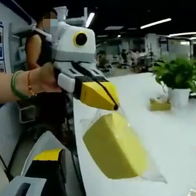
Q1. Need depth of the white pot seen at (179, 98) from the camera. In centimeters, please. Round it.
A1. Maybe 67 cm.

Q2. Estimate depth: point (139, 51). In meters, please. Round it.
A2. 5.29 m.

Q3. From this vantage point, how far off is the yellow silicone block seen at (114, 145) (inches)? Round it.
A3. I'd estimate 5 in.

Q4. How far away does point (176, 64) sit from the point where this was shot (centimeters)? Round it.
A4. Maybe 63 cm.

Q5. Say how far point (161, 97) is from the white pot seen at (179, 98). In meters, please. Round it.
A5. I'd say 0.11 m.

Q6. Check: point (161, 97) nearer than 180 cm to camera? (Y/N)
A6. Y

